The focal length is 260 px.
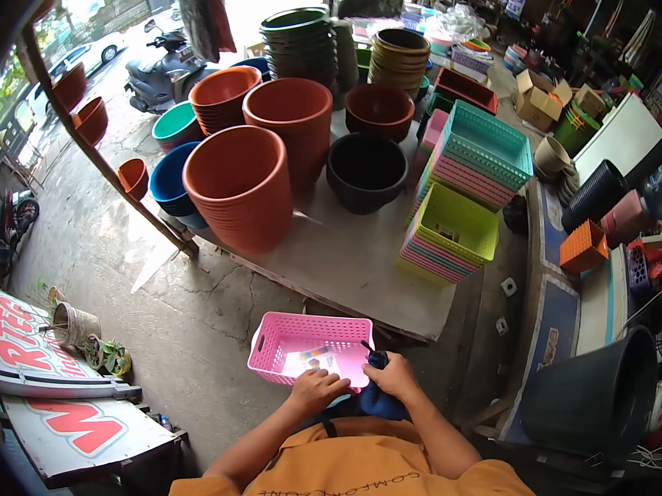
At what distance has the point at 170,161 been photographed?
2.812 ft

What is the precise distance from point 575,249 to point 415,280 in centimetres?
96.5

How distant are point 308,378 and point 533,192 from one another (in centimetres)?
167.6

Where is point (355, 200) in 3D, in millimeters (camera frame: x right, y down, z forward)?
(88, -172, 919)

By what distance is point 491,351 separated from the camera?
1314 mm

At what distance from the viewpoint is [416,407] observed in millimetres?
373

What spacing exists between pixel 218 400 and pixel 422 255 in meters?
1.302

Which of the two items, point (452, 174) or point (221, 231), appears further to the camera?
point (221, 231)

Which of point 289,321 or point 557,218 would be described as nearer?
point 289,321

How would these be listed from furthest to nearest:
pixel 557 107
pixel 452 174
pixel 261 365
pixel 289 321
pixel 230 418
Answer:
pixel 557 107 > pixel 230 418 > pixel 452 174 > pixel 289 321 > pixel 261 365

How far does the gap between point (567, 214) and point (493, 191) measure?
3.474 ft

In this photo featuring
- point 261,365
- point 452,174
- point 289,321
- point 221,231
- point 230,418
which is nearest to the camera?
point 261,365

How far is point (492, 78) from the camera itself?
8.089 feet

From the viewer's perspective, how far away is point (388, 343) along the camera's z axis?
134.1 centimetres

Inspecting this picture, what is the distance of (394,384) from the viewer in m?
0.409

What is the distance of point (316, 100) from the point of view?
75.5cm

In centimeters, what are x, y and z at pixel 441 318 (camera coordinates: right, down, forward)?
(45.0, 29.1, 95.0)

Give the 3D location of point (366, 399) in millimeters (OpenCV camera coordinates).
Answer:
(68, 307, 446)

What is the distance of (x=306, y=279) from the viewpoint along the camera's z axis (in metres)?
1.000

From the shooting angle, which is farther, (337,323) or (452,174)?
(452,174)

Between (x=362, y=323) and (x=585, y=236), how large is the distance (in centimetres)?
130.3

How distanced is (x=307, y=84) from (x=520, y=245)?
1.887 metres

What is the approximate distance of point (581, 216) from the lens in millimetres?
904
